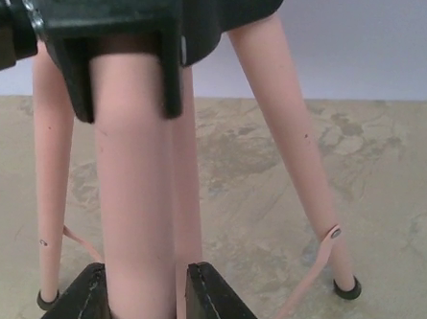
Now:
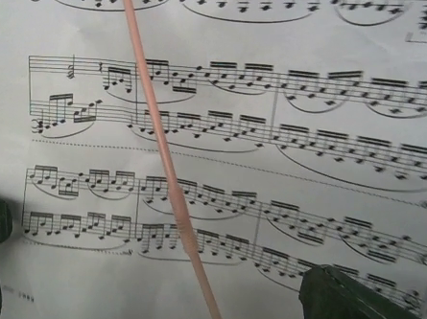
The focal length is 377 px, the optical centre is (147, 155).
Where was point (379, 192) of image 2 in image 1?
out of view
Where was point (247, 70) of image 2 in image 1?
out of view
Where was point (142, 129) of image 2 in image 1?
out of view
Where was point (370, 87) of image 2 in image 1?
out of view
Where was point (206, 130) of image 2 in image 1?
out of view
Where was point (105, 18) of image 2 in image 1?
out of view
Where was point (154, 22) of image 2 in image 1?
out of view
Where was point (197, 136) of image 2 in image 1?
out of view
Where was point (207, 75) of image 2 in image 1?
out of view
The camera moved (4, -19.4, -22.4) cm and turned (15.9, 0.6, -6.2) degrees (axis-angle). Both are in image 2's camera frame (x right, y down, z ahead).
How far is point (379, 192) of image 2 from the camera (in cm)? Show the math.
Same point in image 1: out of view, so can't triangulate
Estimated depth ~ 11.2 cm
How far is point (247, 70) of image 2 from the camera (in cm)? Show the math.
Same point in image 1: out of view, so can't triangulate
Estimated depth ~ 11.9 cm
